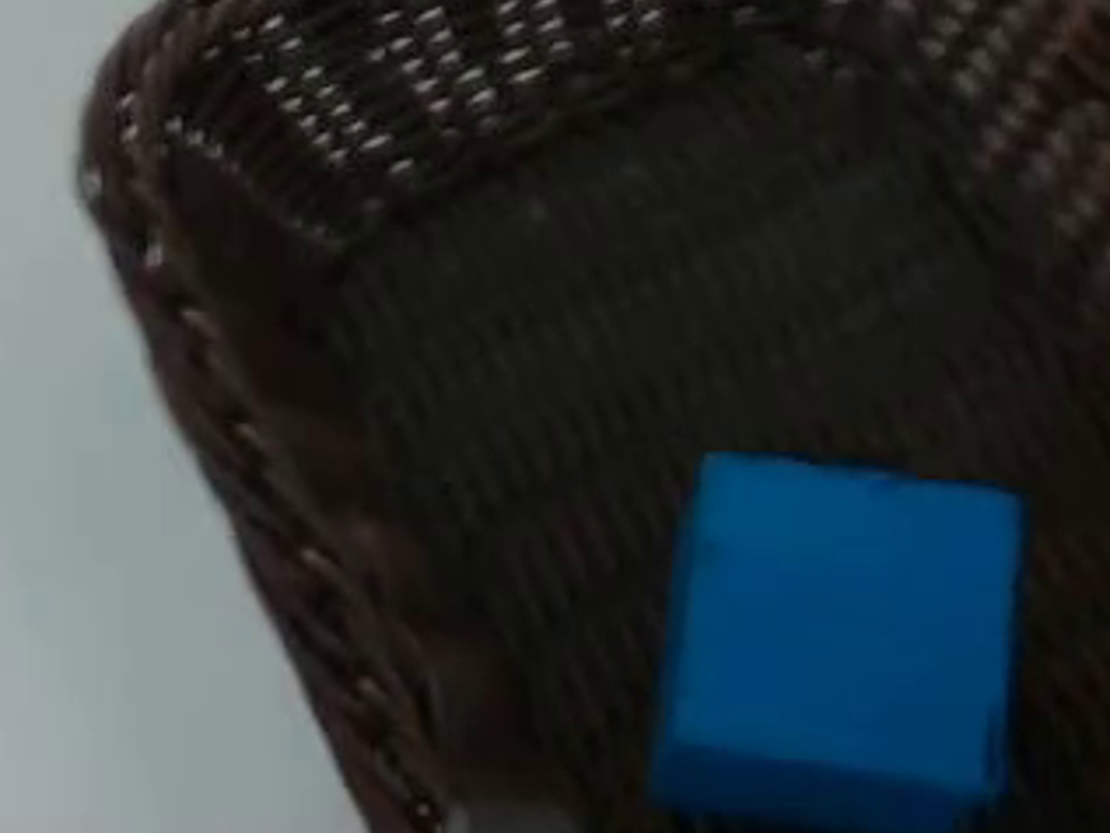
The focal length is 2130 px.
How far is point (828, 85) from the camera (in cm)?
43.2
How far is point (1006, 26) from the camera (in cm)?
40.9
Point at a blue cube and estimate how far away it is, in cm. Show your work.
Pixel: (838, 645)
Edge pixels: (667, 631), (1015, 670)
Span in the image = sqrt((1015 - 667)^2 + (670 - 631)^2) = 350 px
Actual span: about 5.3 cm
Distance from the camera = focal length * actual span / span in the image = 2130 * 5.3 / 350 = 32.3 cm
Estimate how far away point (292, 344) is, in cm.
39.7
